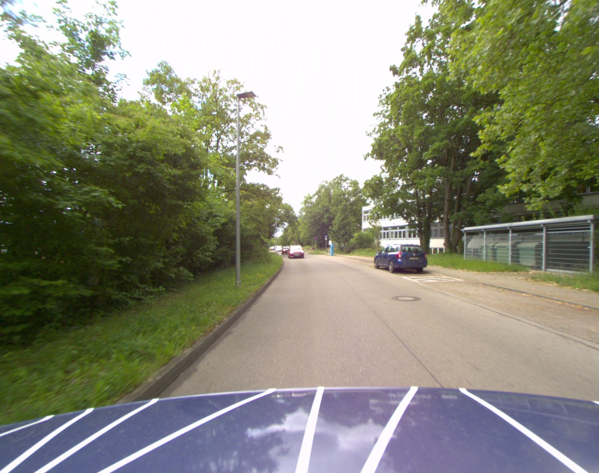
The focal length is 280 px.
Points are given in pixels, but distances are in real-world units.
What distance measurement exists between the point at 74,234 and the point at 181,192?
332 centimetres

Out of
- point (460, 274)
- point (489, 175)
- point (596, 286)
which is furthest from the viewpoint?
point (489, 175)

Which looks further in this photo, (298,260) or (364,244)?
(364,244)

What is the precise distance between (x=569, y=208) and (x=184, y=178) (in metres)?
29.0

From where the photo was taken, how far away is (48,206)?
4170mm

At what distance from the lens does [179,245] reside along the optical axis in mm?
10081

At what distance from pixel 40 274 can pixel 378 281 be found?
10.8 metres

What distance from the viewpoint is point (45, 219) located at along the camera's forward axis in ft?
12.2

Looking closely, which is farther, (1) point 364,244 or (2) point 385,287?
(1) point 364,244

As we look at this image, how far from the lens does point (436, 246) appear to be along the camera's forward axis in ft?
134

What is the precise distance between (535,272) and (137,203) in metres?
16.5

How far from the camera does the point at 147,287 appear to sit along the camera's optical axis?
799 centimetres

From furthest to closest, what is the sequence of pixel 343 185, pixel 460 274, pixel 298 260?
pixel 343 185, pixel 298 260, pixel 460 274

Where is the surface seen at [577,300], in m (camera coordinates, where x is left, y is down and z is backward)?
(-7.52, 1.72, -6.78)

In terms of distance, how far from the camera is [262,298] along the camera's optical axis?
349 inches

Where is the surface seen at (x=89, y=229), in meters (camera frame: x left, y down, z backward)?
(4.45, -0.12, -6.33)

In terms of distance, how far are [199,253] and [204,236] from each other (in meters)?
1.62

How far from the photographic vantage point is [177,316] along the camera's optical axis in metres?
5.56

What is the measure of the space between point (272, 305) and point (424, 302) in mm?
4363

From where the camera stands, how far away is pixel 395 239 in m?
50.0

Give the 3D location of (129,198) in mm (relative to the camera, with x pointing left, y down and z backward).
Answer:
(3494, -774, -6096)

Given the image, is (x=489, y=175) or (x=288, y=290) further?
(x=489, y=175)

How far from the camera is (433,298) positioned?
814 cm
